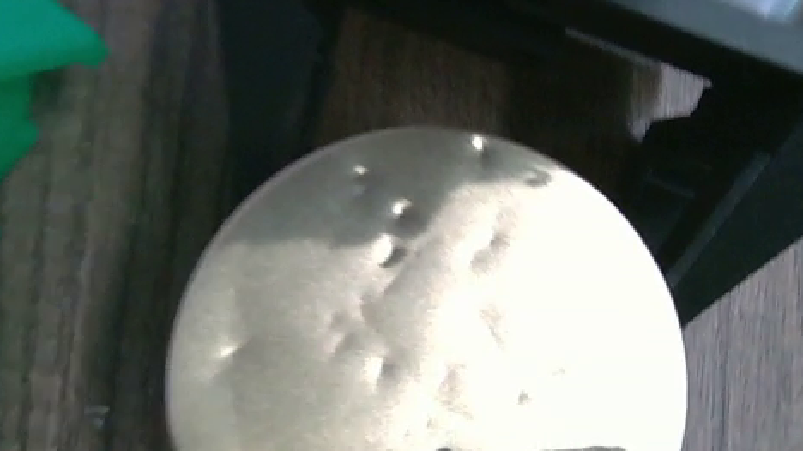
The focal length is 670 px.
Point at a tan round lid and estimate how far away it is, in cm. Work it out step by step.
Pixel: (426, 395)
Endpoints: (169, 390), (685, 390)
Size in pixels = 685 − 169 = 516 px
True size ≈ 8.1 cm
Distance = focal length × true size ÷ size in pixels = 670 × 8.1 ÷ 516 = 10.5 cm
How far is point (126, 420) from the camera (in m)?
0.17
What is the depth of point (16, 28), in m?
0.13
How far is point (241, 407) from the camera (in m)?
0.10
